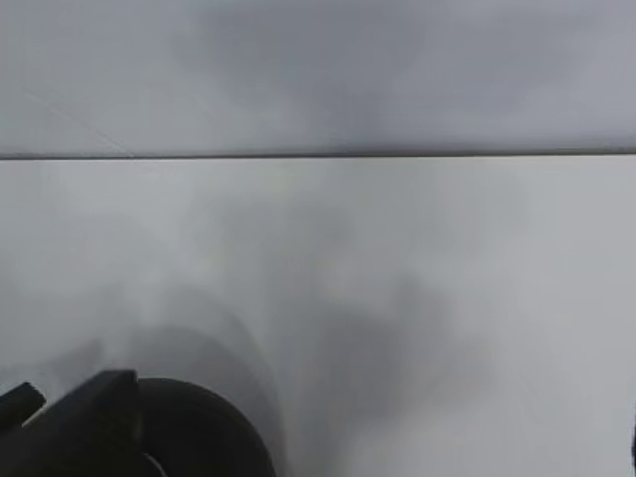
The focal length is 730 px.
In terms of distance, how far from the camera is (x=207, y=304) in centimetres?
46.1

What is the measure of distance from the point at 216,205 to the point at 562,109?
8.92 inches

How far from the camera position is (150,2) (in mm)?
365

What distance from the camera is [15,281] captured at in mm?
520

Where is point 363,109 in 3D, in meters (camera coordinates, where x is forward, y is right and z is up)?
(0.427, 0.027, 0.076)

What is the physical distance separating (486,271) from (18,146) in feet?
1.11

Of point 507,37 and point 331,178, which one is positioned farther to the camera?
point 331,178

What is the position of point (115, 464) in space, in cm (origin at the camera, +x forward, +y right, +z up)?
(9.3, -2.5, -2.8)

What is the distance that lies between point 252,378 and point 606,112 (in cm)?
25.3

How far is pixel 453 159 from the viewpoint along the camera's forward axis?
43.1 cm

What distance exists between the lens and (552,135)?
1.397 ft

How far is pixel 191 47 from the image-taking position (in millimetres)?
394

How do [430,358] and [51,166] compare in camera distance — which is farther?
[51,166]

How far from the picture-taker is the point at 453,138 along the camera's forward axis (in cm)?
44.4

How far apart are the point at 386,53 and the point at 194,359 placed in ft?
0.71

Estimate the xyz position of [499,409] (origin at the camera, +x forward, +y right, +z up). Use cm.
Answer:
(37.4, 9.4, -8.8)

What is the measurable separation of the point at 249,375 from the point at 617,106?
0.851 feet

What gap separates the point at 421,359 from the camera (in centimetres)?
39.8

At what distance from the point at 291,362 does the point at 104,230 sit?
0.17 meters

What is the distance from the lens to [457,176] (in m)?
0.42
